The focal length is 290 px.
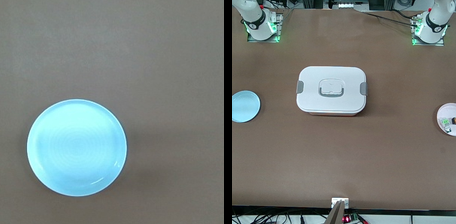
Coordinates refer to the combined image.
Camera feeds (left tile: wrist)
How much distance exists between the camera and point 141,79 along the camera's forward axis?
1.807 ft

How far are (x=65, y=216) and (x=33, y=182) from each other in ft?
0.31

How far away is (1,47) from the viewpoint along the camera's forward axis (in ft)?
1.72

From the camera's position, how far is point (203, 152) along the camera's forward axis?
57.4 cm

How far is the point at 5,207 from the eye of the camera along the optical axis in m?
0.55

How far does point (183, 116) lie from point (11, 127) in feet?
1.07

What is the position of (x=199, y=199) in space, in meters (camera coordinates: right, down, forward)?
(0.176, 0.178, 0.582)

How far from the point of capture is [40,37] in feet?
1.73

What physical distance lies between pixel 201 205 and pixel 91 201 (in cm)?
22.5

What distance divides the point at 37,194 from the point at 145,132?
24.3 centimetres

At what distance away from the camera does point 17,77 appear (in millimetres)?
531

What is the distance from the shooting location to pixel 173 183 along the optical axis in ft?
1.89

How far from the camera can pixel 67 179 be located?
1.805 feet

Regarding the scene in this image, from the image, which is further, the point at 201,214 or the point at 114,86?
the point at 201,214

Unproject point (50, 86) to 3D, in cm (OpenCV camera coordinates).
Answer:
(-11.5, -4.5, 53.7)

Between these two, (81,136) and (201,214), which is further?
(201,214)
